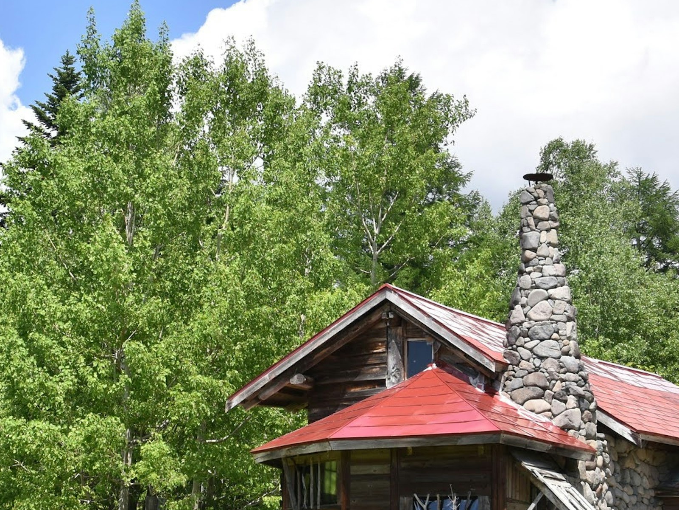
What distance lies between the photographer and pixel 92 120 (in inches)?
1212

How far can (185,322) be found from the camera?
28.8 m

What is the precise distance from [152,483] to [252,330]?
4.83m

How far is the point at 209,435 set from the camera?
28.9m

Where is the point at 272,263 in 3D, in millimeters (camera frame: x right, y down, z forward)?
(-1757, 223, 30769)

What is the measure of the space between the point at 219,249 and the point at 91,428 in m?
7.64

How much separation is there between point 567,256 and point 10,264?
1115 inches

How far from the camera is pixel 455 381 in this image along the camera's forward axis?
22067 millimetres

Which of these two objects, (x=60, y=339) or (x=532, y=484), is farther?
(x=60, y=339)

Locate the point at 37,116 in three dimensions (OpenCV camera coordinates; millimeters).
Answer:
(-12194, -5593, 47099)

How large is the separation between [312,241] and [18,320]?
9.37 meters

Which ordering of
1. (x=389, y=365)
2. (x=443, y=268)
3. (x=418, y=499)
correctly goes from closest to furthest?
(x=418, y=499) < (x=389, y=365) < (x=443, y=268)

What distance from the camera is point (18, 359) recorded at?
2720cm

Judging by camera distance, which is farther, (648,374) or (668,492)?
(648,374)

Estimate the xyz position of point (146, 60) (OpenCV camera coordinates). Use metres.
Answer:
(-5.74, -5.76, 34.95)

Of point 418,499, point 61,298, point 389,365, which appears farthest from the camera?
point 61,298

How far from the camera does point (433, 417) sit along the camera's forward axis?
19.6m

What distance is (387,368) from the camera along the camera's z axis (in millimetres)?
23891

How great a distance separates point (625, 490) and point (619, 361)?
25.1 metres

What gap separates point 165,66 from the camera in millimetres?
35902

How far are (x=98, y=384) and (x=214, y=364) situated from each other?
3351 millimetres

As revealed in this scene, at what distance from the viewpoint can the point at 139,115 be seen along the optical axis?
102 ft

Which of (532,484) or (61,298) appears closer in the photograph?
(532,484)
